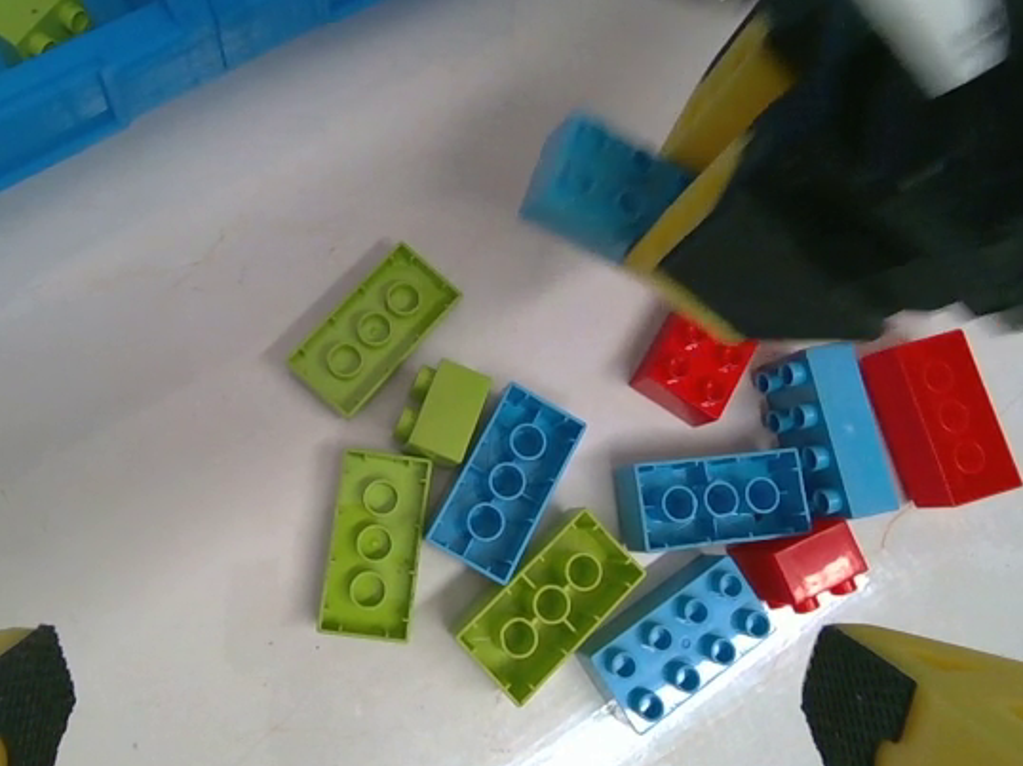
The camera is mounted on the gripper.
Someone behind the camera has a finger on the lime green lego located at x=348, y=358. Should I tell them to slide it right or left to reach the red lego located at x=953, y=459?

right

If some code reports x(the red lego located at x=953, y=459) > x(the lime green lego located at x=348, y=358) for this photo, which way across the image, right or left, does its x-axis run?

right

